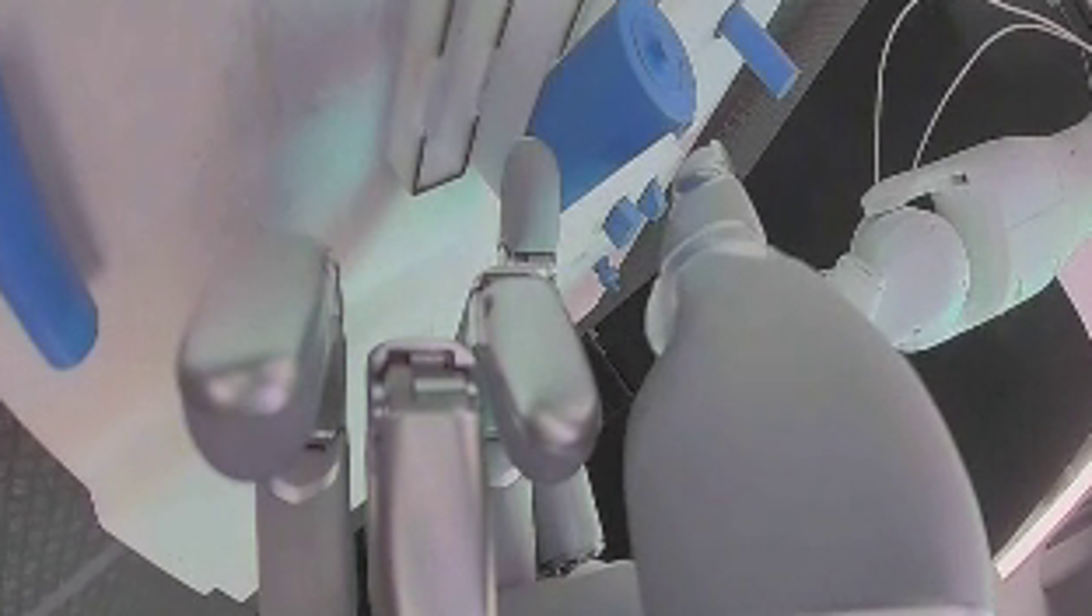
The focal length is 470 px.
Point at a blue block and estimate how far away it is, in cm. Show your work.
Pixel: (740, 29)
Opposite edges: (726, 15), (789, 86)
Span in pixels = √((789 - 726)² + (86 - 15)²) = 95 px
True span ≈ 4.1 cm
Distance = focal length × true span / span in pixels = 470 × 4.1 / 95 = 20.3 cm
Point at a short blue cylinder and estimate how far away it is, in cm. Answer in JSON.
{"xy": [593, 85], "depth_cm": 11.4}
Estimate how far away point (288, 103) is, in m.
0.084
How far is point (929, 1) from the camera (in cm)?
55.9
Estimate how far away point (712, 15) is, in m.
0.212
